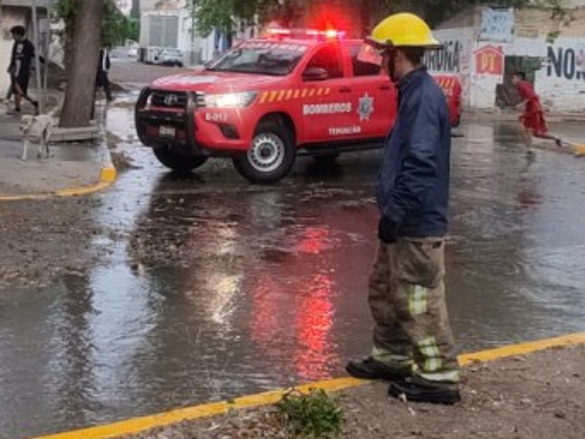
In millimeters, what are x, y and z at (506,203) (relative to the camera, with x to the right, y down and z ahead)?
(2378, -186, 14321)

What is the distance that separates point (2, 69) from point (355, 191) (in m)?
20.2

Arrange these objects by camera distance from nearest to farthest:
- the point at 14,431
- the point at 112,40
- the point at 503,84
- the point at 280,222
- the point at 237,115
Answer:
the point at 14,431
the point at 280,222
the point at 237,115
the point at 112,40
the point at 503,84

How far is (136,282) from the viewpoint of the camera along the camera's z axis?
8974mm

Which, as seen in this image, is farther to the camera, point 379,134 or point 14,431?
point 379,134

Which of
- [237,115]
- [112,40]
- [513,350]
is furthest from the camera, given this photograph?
[112,40]

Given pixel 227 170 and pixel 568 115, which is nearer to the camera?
pixel 227 170

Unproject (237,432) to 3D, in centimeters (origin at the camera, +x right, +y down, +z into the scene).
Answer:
(-22, 86, 532)

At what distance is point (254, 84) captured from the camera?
1517cm

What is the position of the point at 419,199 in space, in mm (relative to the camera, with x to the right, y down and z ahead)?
(578, -92, 5870)

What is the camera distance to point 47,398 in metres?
6.09

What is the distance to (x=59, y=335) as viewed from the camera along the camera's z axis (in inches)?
289

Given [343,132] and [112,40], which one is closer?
[343,132]

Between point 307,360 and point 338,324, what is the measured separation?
36.1 inches

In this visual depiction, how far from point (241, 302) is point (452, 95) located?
1159 centimetres

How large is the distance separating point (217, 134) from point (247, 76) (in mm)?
1127

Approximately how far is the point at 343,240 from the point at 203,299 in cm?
291

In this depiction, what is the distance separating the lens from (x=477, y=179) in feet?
54.5

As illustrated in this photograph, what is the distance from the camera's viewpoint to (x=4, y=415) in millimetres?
5786

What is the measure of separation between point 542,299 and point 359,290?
4.18 ft

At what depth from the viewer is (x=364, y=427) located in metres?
5.54

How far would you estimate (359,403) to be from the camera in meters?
5.89

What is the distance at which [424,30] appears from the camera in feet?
19.5
